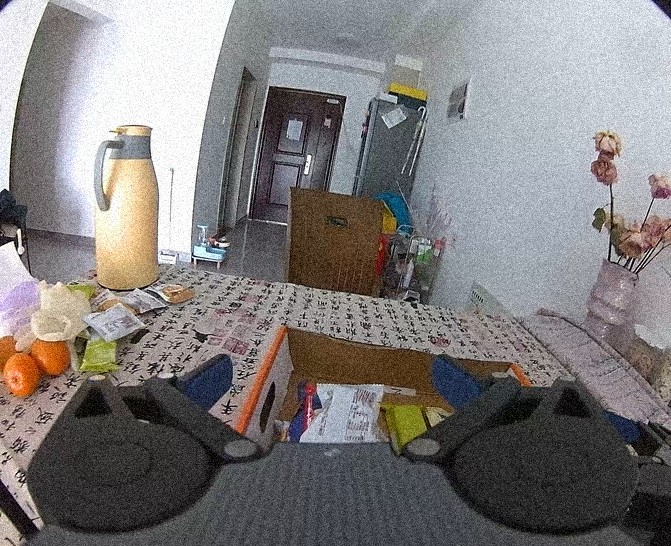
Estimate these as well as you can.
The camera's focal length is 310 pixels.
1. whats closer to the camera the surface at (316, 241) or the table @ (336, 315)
The table @ (336, 315) is in front.
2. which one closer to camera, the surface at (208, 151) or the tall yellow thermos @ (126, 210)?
Going with the tall yellow thermos @ (126, 210).
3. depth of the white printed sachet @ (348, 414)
It's 0.8 ft away.
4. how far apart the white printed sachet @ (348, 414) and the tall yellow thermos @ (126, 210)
Roughly 1.7 ft in a straight line.
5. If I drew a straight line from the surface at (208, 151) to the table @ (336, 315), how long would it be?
It's about 8.5 ft.
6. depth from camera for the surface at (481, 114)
Its depth is about 5.4 ft.
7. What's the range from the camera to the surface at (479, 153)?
Its depth is about 5.4 ft.
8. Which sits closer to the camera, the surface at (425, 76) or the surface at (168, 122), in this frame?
The nearer one is the surface at (168, 122).
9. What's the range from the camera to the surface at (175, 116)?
Its depth is about 7.2 ft.
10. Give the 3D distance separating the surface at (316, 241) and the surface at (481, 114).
~4.7 ft
